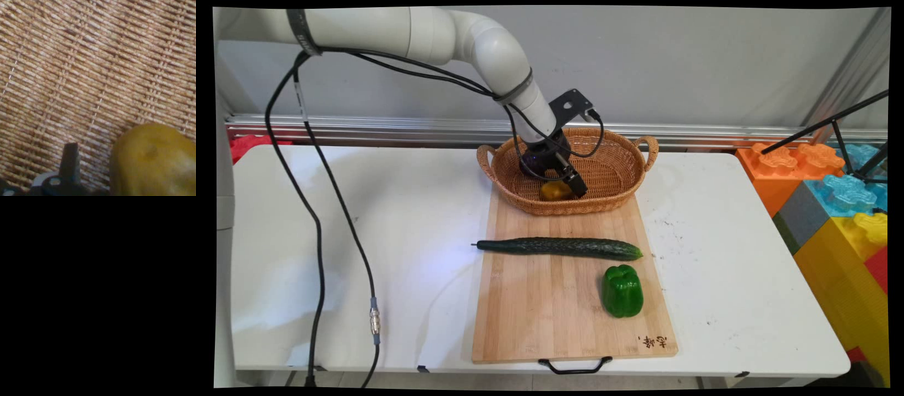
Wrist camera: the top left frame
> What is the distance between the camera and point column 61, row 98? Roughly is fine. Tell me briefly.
Looks like 24 cm.
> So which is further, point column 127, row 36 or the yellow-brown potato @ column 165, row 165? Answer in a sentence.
I think point column 127, row 36.
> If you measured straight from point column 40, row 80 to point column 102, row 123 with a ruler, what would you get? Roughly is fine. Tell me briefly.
Roughly 5 cm.
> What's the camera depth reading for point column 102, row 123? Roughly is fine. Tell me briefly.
23 cm or so.
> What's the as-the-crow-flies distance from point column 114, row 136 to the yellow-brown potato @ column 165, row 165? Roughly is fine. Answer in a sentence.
It comes to 5 cm.
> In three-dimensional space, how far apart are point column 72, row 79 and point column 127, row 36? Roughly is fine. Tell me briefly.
About 5 cm, straight-line.
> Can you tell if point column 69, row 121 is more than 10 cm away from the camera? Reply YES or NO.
YES
